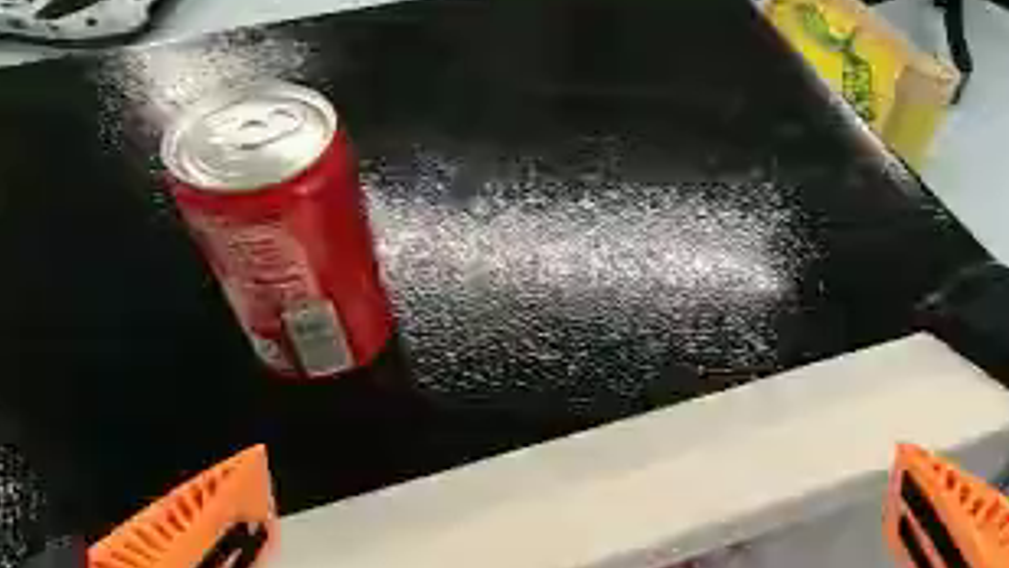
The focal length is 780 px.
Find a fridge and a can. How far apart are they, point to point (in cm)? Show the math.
Fridge: pixel (481, 79), depth ≈ 44.5 cm
Can: pixel (285, 230), depth ≈ 24.7 cm
Difference in the image plane ≈ 10.9 cm
Depth difference = 44.5 - 24.7 = 19.8 cm
Total distance = √(difference in the image plane² + depth difference²) = √(10.9² + 19.8²) = 22.6 cm
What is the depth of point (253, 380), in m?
0.311
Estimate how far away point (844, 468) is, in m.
0.284
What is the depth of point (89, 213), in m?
0.375
